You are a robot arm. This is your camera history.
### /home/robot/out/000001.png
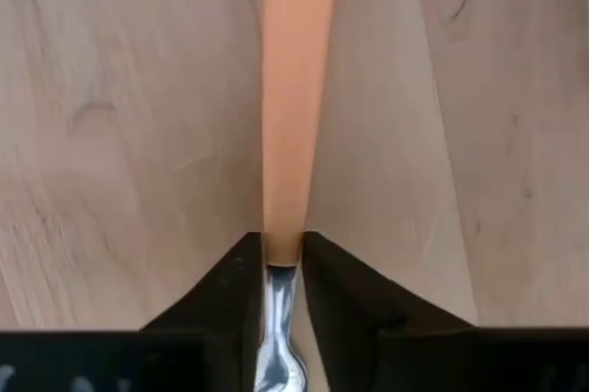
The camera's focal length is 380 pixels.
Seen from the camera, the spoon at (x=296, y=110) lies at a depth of 93 millimetres.
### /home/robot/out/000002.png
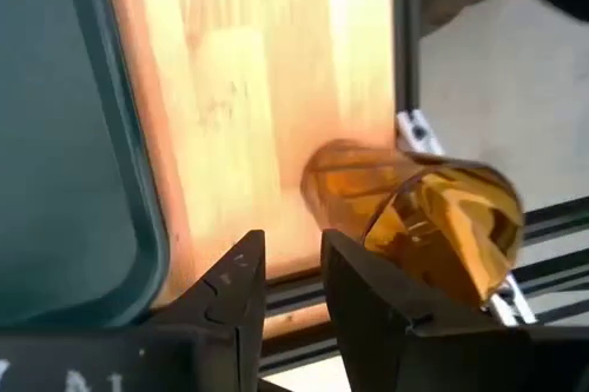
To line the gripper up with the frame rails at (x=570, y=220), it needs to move 285 millimetres right.
